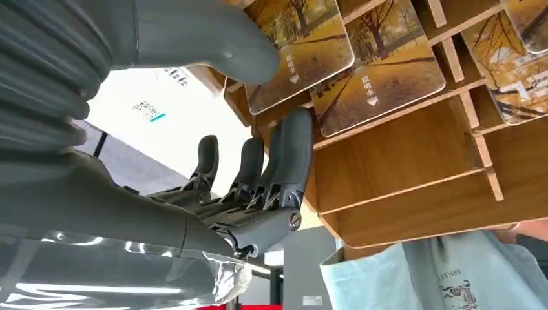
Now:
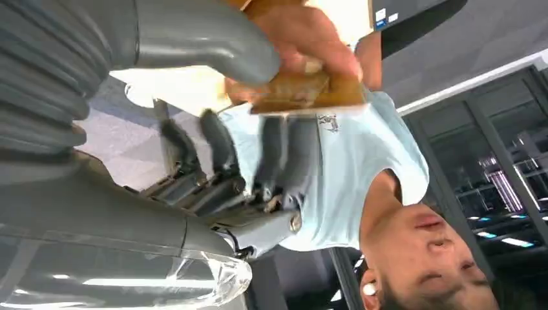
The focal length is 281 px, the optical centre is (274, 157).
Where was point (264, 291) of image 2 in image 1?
out of view
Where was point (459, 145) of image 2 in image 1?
out of view
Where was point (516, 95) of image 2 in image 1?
out of view
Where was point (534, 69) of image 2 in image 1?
out of view
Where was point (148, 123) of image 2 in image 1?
hidden
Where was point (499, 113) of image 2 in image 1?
out of view
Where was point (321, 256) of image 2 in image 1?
out of view
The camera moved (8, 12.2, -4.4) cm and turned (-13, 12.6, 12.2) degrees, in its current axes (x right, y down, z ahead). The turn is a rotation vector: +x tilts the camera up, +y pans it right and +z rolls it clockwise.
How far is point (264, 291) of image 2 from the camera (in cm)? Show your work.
In image 1: out of view, so can't triangulate
Depth ~ 349.6 cm
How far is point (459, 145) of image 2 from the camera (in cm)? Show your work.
In image 1: out of view, so can't triangulate
Depth ~ 339.8 cm
